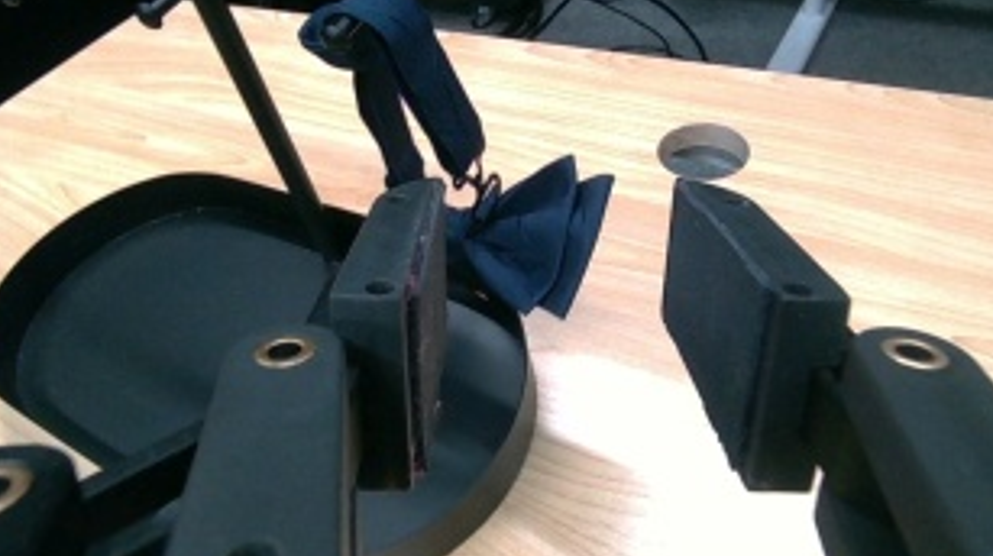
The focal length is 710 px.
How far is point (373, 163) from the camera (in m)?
0.437
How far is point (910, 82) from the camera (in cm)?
139.8
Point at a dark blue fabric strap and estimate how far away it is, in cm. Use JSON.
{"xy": [392, 59], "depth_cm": 19.8}
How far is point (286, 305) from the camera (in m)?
0.359
